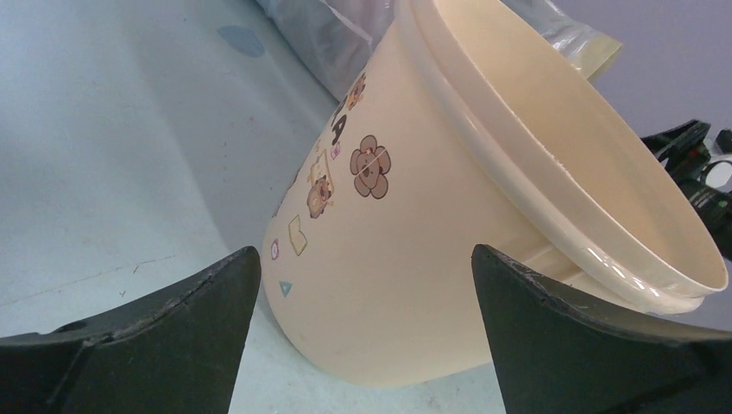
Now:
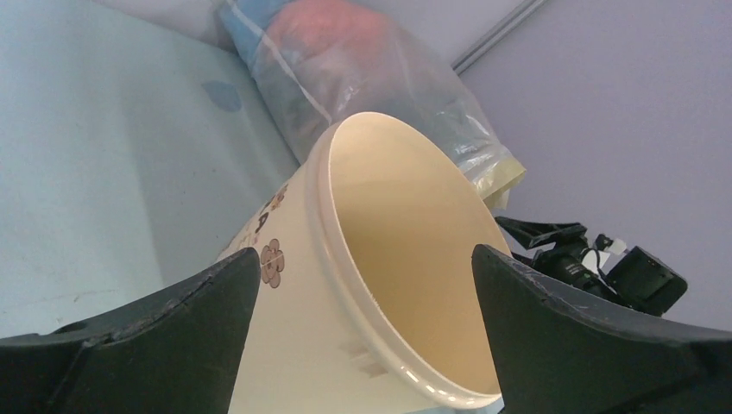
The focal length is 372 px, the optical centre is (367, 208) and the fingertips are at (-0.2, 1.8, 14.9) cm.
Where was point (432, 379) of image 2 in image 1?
[648, 271]
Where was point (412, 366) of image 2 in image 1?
[618, 256]
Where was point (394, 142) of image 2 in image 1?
[479, 22]
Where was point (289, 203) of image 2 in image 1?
[377, 85]
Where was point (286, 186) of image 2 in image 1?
[362, 76]
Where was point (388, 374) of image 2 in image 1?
[583, 273]
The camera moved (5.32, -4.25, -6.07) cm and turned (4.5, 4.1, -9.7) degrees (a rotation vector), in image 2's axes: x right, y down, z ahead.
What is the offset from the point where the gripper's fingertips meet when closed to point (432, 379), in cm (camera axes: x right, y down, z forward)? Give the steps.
In image 1: (648, 271)
Lens distortion: small
With the camera's turn undone = (648, 271) rotated by (-4.5, -4.1, 9.7) degrees = (597, 341)
Parallax in x = 597 - 432 = 165 px
Pixels from centre = 597 - 367 = 230 px
Depth = (focal length * move right - pixels from centre * move ahead) / parallax = (372 * 5.32 - 230 * (-6.07)) / 165 = (1979.04 - (-1396.1)) / 165 = 3375.14 / 165 = 20.5 cm
Right of the camera = (x - centre x) * depth / focal length = (432 - 367) * 20.5 / 372 = 3.6 cm
Down from the camera = (y - centre y) * depth / focal length = (379 - 208) * 20.5 / 372 = 9.4 cm
Offset = (right, down, depth) - fingertips = (3.6, 9.4, 20.5) - (-0.2, 1.8, 14.9) = (3.8, 7.6, 5.6) cm
Between the fingers? no
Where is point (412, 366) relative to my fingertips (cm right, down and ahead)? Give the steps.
In image 1: (618, 256)
Lens distortion: small
With the camera's turn undone = (618, 256) rotated by (-4.5, -4.1, 9.7) degrees = (571, 322)
Parallax in x = 571 - 412 = 159 px
Pixels from centre = 571 - 367 = 204 px
Depth = (focal length * move right - pixels from centre * move ahead) / parallax = (372 * 5.32 - 204 * (-6.07)) / 159 = (1979.04 - (-1238.28)) / 159 = 3217.32 / 159 = 20.2 cm
Right of the camera = (x - centre x) * depth / focal length = (412 - 367) * 20.2 / 372 = 2.4 cm
Down from the camera = (y - centre y) * depth / focal length = (366 - 208) * 20.2 / 372 = 8.6 cm
Offset = (right, down, depth) - fingertips = (2.4, 8.6, 20.2) - (-0.2, 1.8, 14.9) = (2.6, 6.8, 5.3) cm
Between the fingers? no
